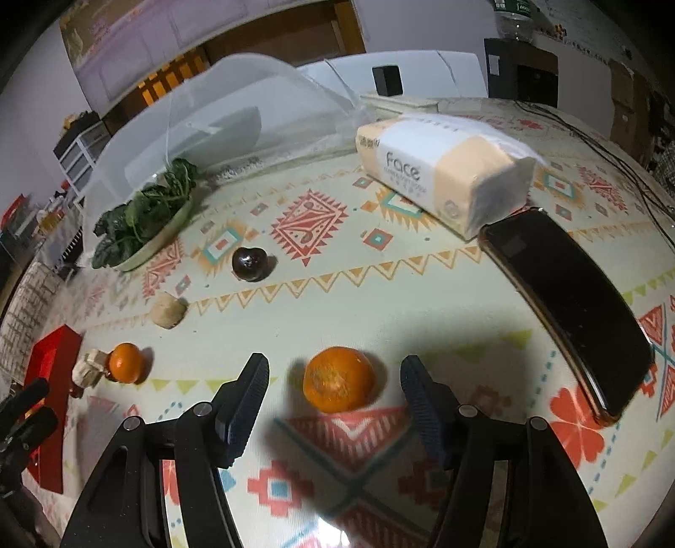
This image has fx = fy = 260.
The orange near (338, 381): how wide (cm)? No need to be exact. Roughly 3cm
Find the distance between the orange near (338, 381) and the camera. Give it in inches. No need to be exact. Roughly 4in
